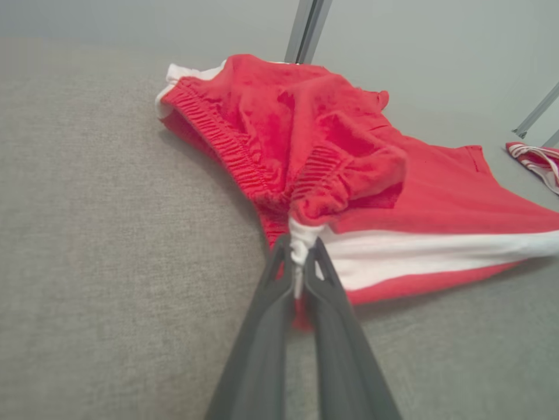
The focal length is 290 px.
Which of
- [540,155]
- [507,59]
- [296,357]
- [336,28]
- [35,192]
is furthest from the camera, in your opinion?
[507,59]

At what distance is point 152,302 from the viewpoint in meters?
0.123

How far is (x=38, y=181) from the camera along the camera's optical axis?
149 millimetres

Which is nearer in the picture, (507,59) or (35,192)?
(35,192)

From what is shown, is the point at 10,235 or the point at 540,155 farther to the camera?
the point at 540,155

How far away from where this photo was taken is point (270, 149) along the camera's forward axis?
0.592 feet

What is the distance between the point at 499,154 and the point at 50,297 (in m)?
0.487

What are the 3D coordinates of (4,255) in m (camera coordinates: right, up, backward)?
(-0.113, -0.019, -0.121)

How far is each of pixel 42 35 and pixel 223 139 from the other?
1.799ft

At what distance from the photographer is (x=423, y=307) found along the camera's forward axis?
0.525 feet

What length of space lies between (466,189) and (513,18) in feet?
2.801

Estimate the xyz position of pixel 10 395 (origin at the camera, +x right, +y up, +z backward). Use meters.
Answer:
(-0.089, -0.061, -0.093)

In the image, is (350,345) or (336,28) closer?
(350,345)

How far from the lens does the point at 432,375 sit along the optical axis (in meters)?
0.137

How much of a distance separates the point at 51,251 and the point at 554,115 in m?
1.476

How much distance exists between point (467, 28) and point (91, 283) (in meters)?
0.966

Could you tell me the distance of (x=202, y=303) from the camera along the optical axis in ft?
0.423

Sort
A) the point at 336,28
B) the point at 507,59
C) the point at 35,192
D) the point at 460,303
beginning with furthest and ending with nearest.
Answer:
the point at 507,59 > the point at 336,28 > the point at 460,303 > the point at 35,192

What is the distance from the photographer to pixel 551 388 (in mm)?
152

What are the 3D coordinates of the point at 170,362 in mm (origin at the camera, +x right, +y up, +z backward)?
(-42, -60, -111)

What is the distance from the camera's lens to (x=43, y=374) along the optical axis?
0.323 ft

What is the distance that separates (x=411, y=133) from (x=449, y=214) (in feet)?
0.580

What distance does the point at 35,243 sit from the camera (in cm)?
12.7
